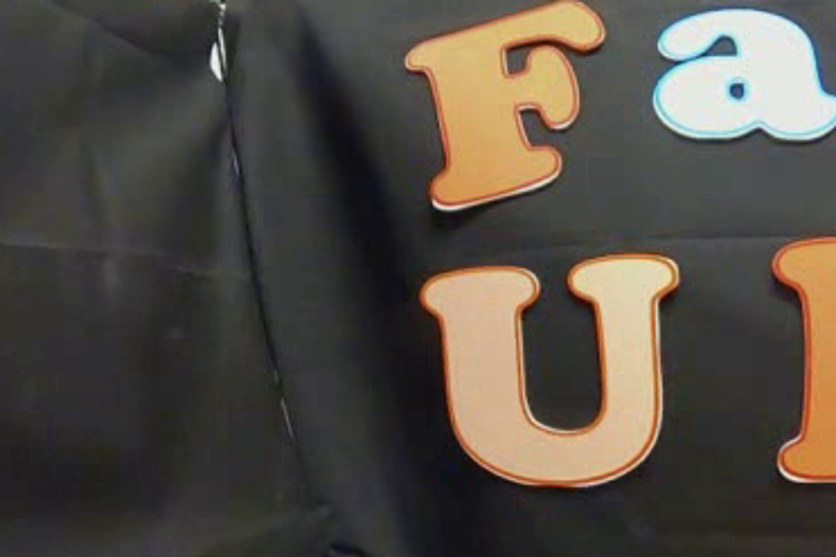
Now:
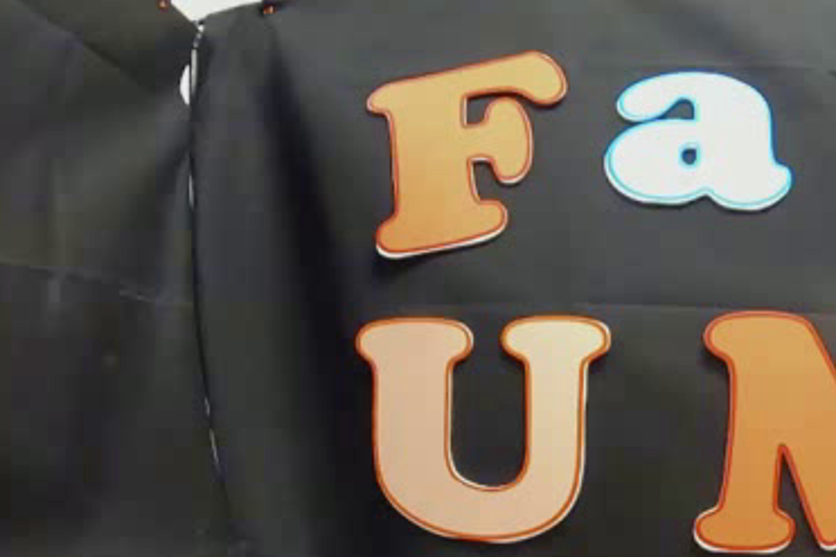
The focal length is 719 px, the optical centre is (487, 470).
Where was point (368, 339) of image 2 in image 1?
[433, 292]
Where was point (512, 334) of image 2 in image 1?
[579, 277]
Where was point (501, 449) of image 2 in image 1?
[577, 393]
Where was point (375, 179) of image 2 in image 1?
[422, 135]
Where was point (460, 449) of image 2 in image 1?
[535, 396]
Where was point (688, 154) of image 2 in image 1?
[735, 89]
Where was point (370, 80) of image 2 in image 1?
[405, 39]
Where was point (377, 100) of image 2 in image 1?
[414, 58]
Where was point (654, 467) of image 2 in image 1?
[733, 401]
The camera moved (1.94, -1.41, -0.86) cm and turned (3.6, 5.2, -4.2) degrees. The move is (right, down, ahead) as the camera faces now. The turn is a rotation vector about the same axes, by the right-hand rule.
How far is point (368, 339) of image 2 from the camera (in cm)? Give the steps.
Same point in image 1: (433, 292)
Lens distortion: too large to triangulate
Depth by eye: about 88.6 cm
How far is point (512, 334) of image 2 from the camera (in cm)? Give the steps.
Same point in image 1: (579, 277)
Lens distortion: too large to triangulate
Depth by eye: about 84.3 cm
